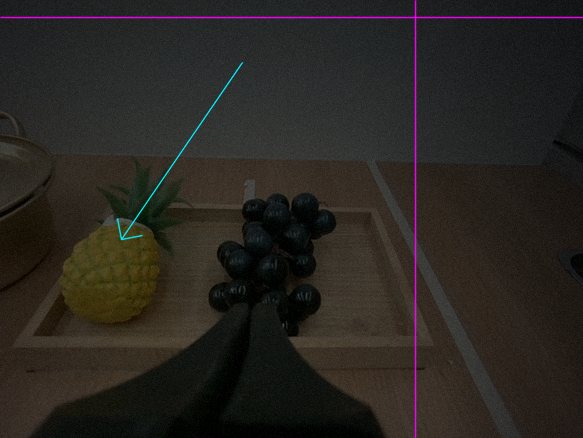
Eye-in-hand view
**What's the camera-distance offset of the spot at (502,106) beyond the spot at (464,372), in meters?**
0.222 meters.

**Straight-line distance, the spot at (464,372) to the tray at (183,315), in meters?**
0.200 meters.

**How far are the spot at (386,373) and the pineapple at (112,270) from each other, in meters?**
0.188 meters.

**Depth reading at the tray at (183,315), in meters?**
0.255 meters.

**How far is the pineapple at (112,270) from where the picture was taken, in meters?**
0.215 meters.

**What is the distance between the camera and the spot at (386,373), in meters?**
0.234 meters.

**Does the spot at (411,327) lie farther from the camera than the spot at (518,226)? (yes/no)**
No.

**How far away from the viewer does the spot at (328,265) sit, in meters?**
0.307 meters.

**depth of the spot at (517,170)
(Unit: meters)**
0.498 meters.

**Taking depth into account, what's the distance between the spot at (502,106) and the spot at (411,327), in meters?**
0.366 meters.

